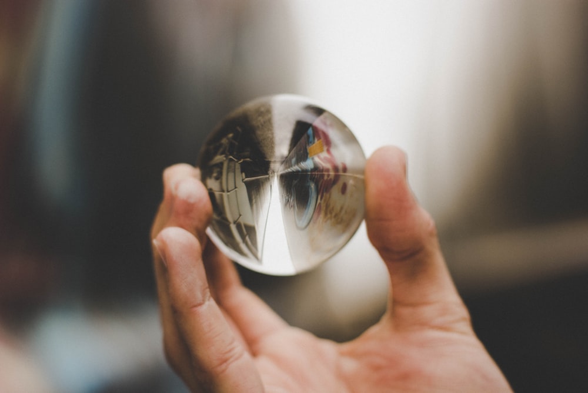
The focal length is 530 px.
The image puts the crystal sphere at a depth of 17.4 centimeters.
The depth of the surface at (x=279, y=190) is 17.4 centimeters.
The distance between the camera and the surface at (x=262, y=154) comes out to 17.4 centimeters.
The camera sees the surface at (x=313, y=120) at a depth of 18.5 centimeters.
